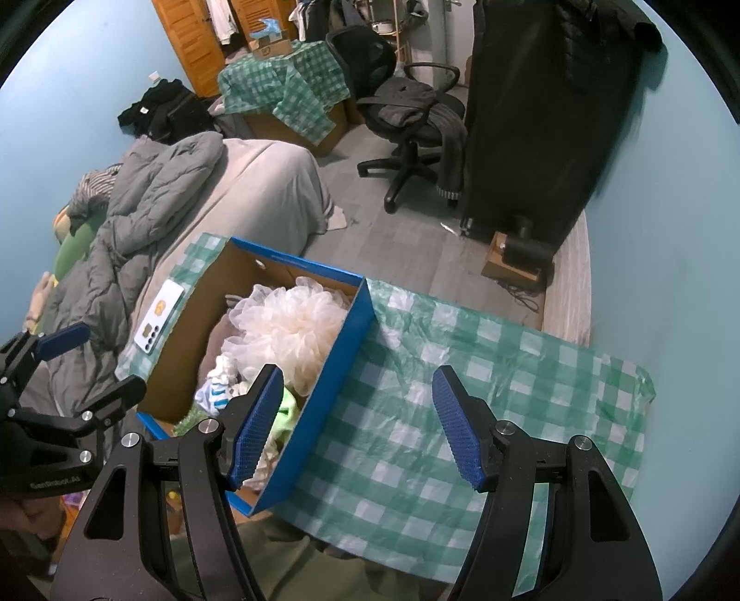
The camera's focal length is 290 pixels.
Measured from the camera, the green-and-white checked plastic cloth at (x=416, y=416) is 35 centimetres away.
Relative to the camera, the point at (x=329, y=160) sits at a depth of 171 centimetres.
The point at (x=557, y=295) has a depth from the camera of 93 centimetres.
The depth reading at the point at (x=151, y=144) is 109 centimetres.
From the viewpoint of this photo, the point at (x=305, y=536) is 29 centimetres away.
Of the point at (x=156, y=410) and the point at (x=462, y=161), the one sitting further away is the point at (x=462, y=161).
